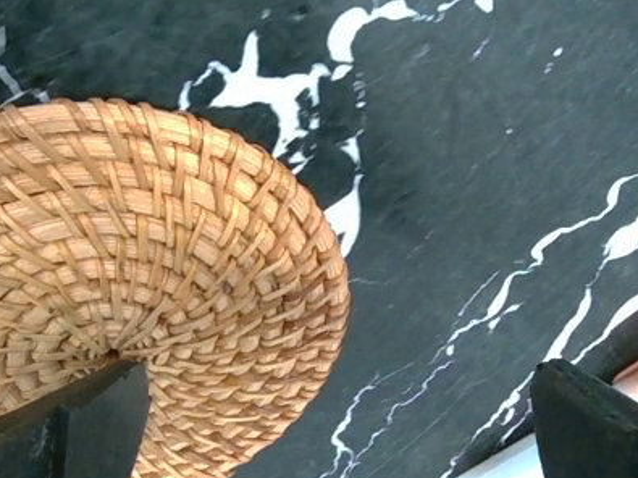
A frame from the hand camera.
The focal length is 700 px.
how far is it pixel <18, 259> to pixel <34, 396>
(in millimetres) around 33 mm
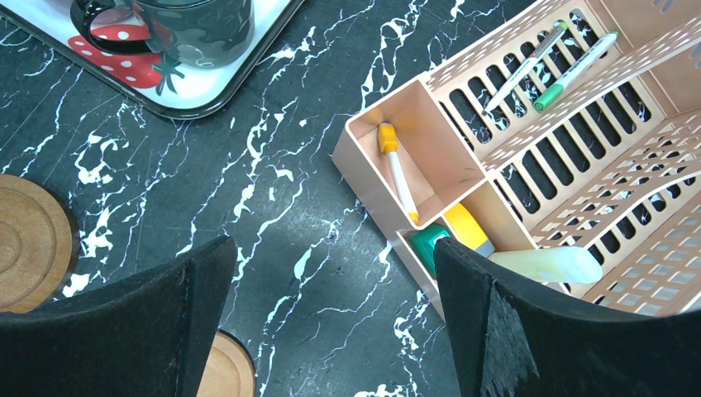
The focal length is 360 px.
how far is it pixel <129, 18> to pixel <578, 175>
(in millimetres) around 427 mm
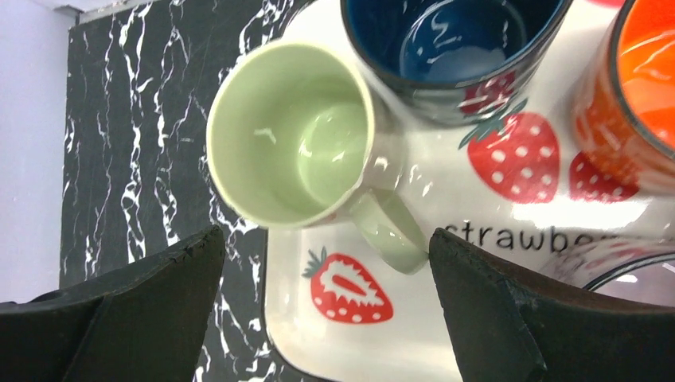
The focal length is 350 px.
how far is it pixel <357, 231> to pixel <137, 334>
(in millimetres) around 162 mm
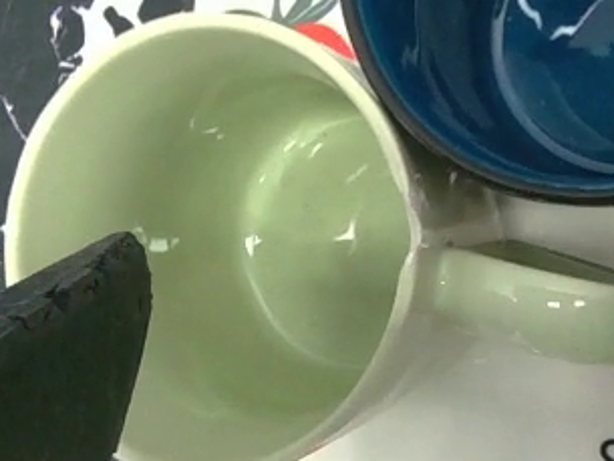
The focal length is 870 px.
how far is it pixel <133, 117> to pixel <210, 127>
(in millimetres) around 26 mm
